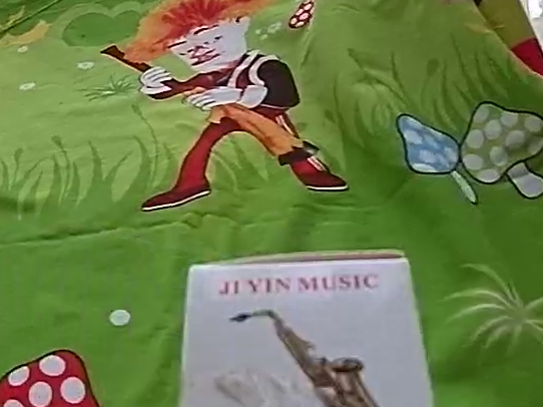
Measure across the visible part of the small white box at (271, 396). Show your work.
Real span ≈ 3.9 cm
Endpoints: (181, 400), (431, 391)
Apparent span = √((431 − 181)² + (400 − 391)²) = 250 px
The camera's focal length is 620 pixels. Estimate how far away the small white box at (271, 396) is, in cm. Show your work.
Depth = focal length × real span / apparent span = 620 × 3.9 / 250 = 9.7 cm
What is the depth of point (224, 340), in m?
0.098
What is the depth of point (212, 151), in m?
0.376
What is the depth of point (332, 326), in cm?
10.0
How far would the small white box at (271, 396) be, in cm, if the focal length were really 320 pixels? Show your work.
Depth = focal length × real span / apparent span = 320 × 3.9 / 250 = 5.0 cm
